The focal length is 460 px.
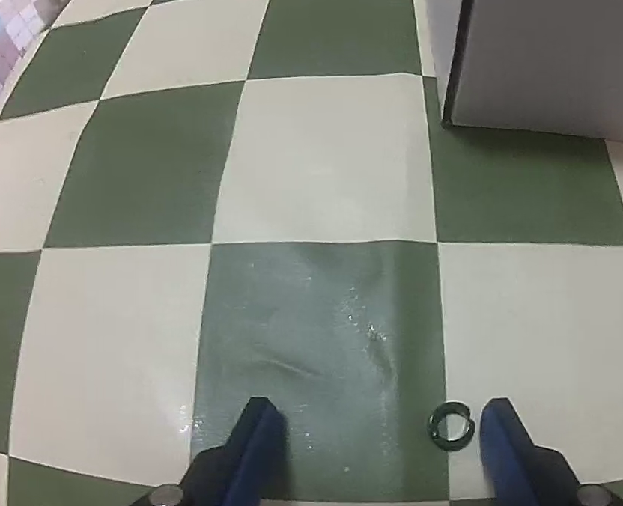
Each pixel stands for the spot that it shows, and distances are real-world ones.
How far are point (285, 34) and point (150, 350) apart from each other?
0.154m

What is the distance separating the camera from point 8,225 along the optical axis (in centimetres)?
17.2

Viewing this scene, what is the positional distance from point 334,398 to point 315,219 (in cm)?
6.0

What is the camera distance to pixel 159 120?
18.5 centimetres

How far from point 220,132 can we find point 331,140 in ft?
0.148

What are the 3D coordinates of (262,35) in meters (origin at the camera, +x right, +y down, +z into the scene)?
(-0.026, -0.105, 0.205)

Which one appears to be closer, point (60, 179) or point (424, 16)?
point (60, 179)

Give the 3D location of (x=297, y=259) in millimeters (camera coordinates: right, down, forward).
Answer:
(-4, 2, 148)

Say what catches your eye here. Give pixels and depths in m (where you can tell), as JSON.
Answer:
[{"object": "small green ring", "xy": [451, 424]}, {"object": "checkered table", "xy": [300, 116], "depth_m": 0.176}]

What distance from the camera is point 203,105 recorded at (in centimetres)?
18.6

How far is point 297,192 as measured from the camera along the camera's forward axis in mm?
160

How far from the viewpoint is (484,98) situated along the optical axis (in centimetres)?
15.1

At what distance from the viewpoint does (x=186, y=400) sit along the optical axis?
5.17 inches

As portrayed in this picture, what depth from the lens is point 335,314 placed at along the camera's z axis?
13.8 centimetres

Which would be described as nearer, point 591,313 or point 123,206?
point 591,313

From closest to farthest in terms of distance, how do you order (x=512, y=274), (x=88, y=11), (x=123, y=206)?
(x=512, y=274), (x=123, y=206), (x=88, y=11)

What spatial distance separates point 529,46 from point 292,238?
101 millimetres

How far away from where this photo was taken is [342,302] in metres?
0.140
